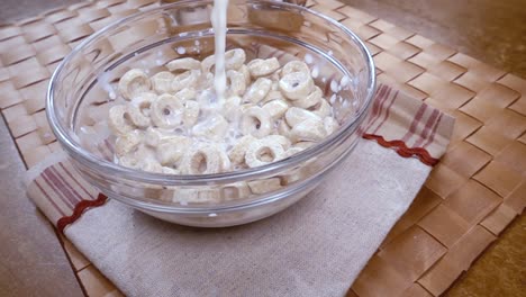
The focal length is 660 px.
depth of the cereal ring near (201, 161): 0.260 meters
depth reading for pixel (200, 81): 0.317 meters
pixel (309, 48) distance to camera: 0.324 meters
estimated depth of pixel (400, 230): 0.264 meters
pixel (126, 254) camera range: 0.253 meters
